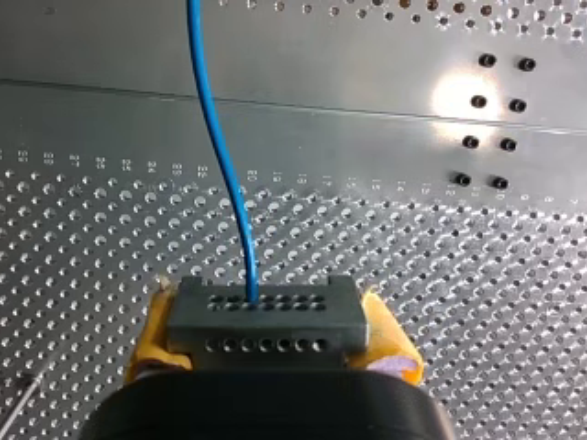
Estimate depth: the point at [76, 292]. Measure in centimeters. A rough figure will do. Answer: 46 cm
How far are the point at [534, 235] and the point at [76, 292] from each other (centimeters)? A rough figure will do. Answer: 38 cm
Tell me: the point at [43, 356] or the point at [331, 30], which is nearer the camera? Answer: the point at [331, 30]
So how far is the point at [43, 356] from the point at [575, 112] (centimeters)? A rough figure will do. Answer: 48 cm
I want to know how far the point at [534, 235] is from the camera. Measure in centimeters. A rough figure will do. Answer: 47 cm
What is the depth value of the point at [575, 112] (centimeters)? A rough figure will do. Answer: 44 cm
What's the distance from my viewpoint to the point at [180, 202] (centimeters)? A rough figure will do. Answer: 44 cm
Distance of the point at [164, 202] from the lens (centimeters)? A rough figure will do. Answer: 44 cm
